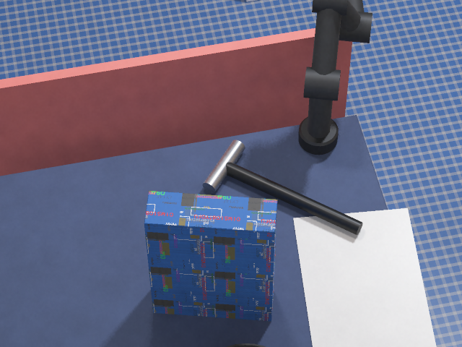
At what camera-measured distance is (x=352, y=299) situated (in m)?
2.395

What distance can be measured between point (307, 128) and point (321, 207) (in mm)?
164

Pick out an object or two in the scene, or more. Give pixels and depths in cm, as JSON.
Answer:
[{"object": "hammer", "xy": [274, 189], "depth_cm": 249.9}]

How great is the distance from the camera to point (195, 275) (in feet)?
7.444

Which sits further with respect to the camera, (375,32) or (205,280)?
(375,32)

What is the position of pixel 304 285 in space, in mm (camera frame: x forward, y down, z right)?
(2412, 193, 127)

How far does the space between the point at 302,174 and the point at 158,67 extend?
326 mm

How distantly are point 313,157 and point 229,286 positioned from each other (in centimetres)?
38.5

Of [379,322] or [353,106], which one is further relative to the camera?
[353,106]

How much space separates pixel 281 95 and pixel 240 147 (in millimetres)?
189

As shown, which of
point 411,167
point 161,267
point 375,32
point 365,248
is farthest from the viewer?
point 375,32

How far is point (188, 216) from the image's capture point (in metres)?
2.162

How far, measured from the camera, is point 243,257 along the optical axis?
2213 millimetres

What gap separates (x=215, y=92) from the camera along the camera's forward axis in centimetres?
263.9

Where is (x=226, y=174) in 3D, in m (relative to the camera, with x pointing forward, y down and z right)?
(2.529, 0.002, -0.009)

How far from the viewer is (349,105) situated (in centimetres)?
379.5

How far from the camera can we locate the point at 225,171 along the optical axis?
2.526 meters

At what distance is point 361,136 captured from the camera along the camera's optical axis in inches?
102.26
